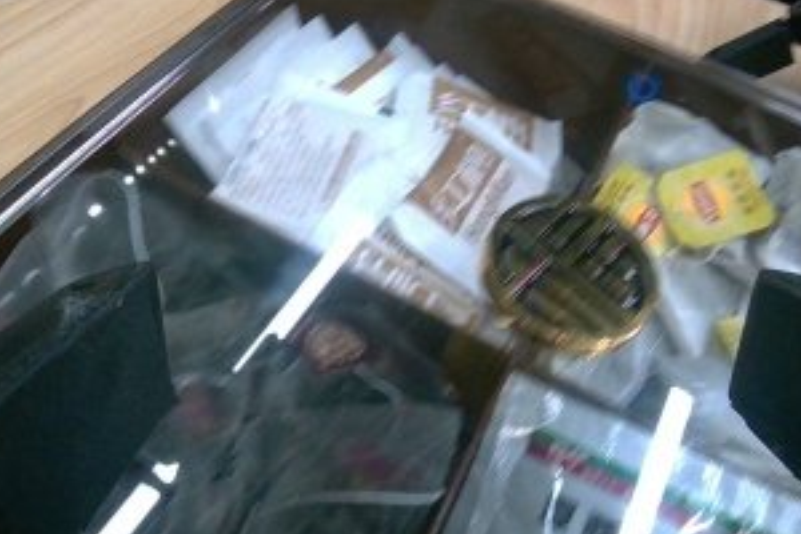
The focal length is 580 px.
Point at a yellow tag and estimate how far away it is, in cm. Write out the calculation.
Pixel: (714, 206)
Edge pixels: (663, 216), (757, 187)
Size in pixels = √((757 − 663)² + (216 − 187)²) = 98 px
Physical size ≈ 3.2 cm
Depth = focal length × physical size ÷ size in pixels = 580 × 3.2 ÷ 98 = 18.9 cm
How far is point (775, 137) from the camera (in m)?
0.190
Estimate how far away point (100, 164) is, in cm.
15.4
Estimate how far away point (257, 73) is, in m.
0.203
